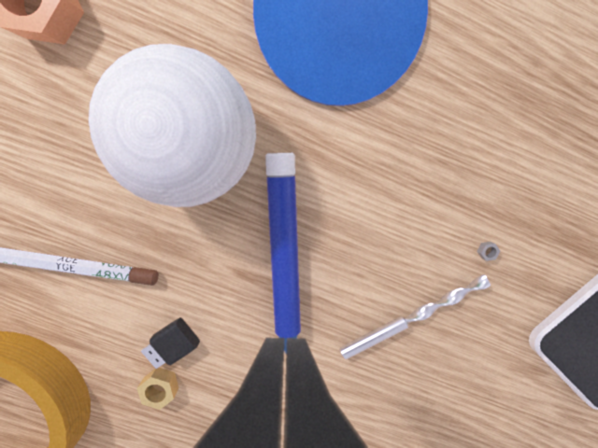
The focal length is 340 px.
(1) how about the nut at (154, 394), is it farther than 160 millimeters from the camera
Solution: yep
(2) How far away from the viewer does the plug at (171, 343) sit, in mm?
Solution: approximately 194 millimeters
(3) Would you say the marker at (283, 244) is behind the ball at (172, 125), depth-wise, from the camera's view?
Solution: yep
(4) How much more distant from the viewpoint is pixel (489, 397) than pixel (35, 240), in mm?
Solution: approximately 29 millimeters
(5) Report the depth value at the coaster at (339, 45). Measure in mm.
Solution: approximately 170 millimeters
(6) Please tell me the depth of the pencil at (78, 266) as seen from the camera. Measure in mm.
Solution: approximately 185 millimeters
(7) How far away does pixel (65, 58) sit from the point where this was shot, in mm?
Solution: approximately 171 millimeters
